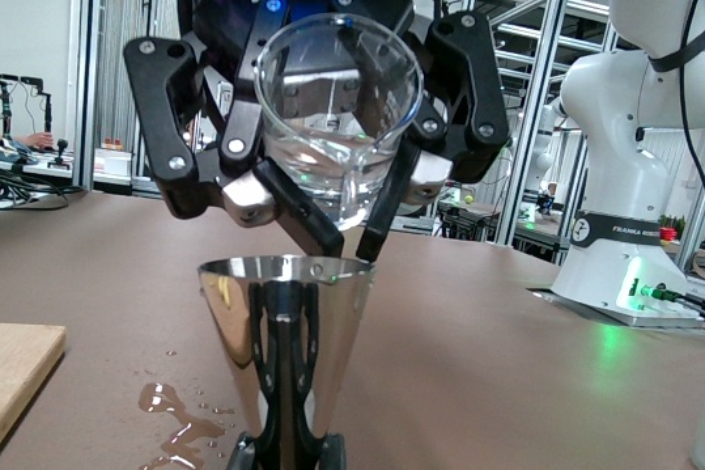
The camera sees the cup seen at (x=336, y=81) at a depth of 7.7 in.
To fit around the cup seen at (x=336, y=81), the fingers should spread 2.3 in.
